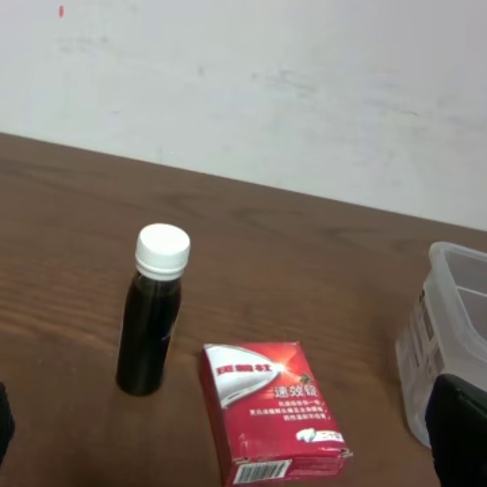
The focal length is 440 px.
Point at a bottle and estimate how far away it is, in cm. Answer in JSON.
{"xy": [153, 305], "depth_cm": 25.1}
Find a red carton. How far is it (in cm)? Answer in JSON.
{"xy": [279, 440], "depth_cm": 24.4}
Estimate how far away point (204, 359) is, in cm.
29.1
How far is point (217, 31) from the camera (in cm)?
50.3
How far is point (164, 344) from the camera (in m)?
0.273
